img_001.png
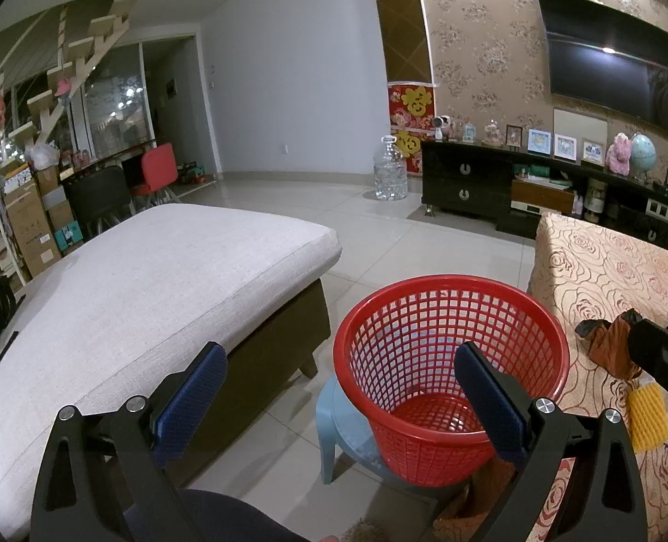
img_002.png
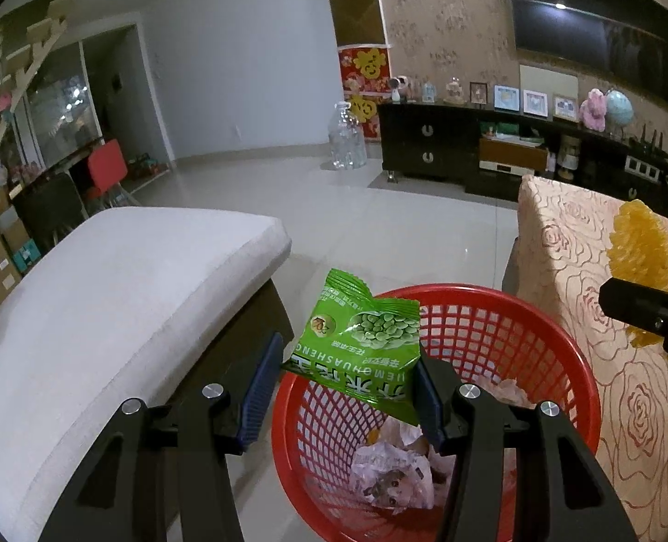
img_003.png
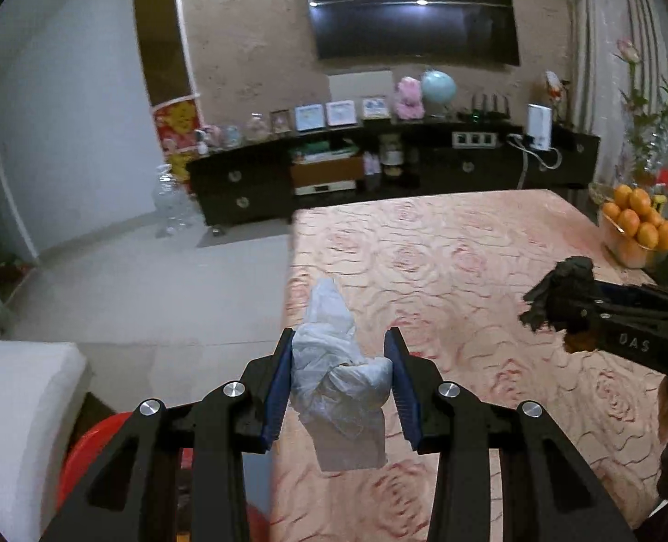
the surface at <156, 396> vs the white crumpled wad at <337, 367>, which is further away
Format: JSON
{"answer": "surface at <156, 396>"}
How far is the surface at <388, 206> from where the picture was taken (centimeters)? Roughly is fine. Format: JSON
{"answer_cm": 58}
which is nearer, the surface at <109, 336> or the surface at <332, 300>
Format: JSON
{"answer": "surface at <332, 300>"}
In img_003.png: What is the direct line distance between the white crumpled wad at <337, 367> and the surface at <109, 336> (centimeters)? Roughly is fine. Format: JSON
{"answer_cm": 133}
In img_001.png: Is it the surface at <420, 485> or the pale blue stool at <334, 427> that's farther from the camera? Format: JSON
{"answer": "pale blue stool at <334, 427>"}
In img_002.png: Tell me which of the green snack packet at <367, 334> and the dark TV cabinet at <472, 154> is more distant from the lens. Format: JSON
{"answer": "dark TV cabinet"}
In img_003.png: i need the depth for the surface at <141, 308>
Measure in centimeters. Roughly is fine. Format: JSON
{"answer_cm": 107}
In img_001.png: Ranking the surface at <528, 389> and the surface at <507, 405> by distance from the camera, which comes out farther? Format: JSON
{"answer": "surface at <528, 389>"}
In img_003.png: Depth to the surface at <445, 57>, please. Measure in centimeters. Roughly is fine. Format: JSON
{"answer_cm": 125}
